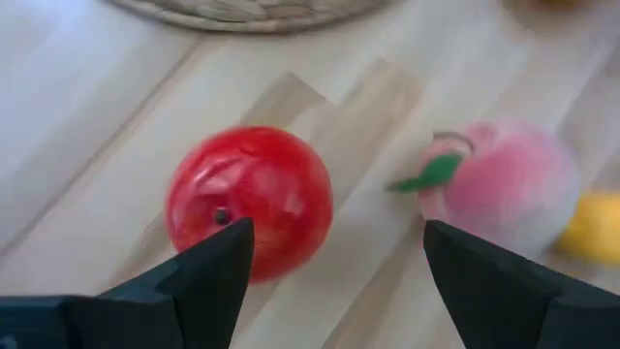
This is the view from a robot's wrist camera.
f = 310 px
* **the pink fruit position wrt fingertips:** right: 3 in, up: 0 in and forward: 2 in
